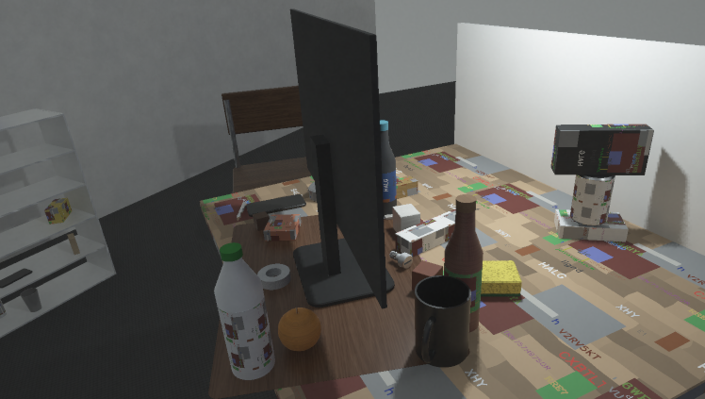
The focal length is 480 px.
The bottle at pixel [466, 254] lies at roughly 0.731 meters from the camera.
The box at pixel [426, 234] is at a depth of 1.016 meters.
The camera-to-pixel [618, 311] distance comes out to 0.813 meters.
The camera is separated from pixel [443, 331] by 0.696 meters.
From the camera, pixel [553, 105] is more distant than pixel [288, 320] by 0.460 meters.
